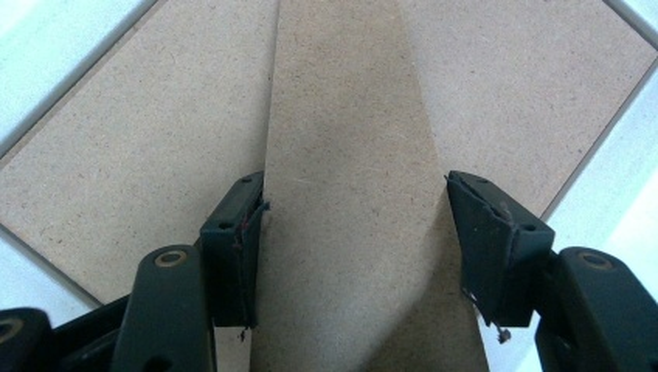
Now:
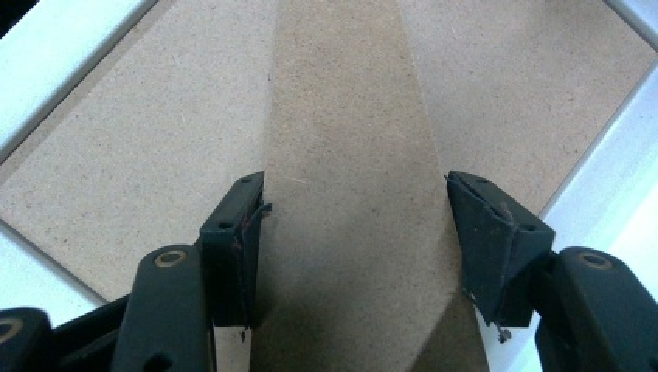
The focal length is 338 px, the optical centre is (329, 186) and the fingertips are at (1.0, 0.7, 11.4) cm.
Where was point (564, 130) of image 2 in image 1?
[567, 130]
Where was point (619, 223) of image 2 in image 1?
[625, 223]
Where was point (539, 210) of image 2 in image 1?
[543, 209]
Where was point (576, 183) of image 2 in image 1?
[581, 183]
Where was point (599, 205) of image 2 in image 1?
[604, 205]
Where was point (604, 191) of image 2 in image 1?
[609, 190]
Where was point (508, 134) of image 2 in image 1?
[510, 133]
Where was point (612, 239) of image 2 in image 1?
[616, 239]
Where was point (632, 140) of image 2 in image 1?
[636, 139]
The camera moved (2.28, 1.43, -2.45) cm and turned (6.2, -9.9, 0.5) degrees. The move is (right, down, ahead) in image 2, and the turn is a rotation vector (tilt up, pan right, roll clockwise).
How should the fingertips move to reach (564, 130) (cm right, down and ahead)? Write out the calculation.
Same point in image 1: (567, 130)
Lens distortion: small
Without the rotation = (567, 130) rotated by (-6.2, 9.9, -0.5) degrees = (663, 159)
Disparity in x = 663 − 564 = 99 px
Pixels from centre = 663 − 329 = 334 px
Depth = (focal length × move right − pixels from centre × move ahead) / disparity = (338 × 2.28 − 334 × (-2.45)) / 99 = (770.64 − (-818.3)) / 99 = 1588.94 / 99 = 16.0 cm
Right of the camera = (x − centre x) × depth / focal length = (564 − 329) × 16.0 / 338 = 11.1 cm
Down from the camera = (y − centre y) × depth / focal length = (130 − 186) × 16.0 / 338 = -2.7 cm
Offset = (right, down, depth) − fingertips = (11.1, -2.7, 16.0) − (1.0, 0.7, 11.4) = (10.1, -3.4, 4.6) cm
Between the fingers? no
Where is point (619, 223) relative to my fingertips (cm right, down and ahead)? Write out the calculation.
Same point in image 1: (625, 223)
Lens distortion: small
Without the rotation = (625, 223) rotated by (-6.2, 9.9, -0.5) degrees = (757, 269)
Disparity in x = 757 − 619 = 138 px
Pixels from centre = 757 − 329 = 428 px
Depth = (focal length × move right − pixels from centre × move ahead) / disparity = (338 × 2.28 − 428 × (-2.45)) / 138 = (770.64 − (-1048.6)) / 138 = 1819.24 / 138 = 13.2 cm
Right of the camera ≈ 11.5 cm
Down from the camera ≈ 1.5 cm
Offset = (right, down, depth) − fingertips = (11.5, 1.5, 13.2) − (1.0, 0.7, 11.4) = (10.5, 0.8, 1.8) cm
Between the fingers? no
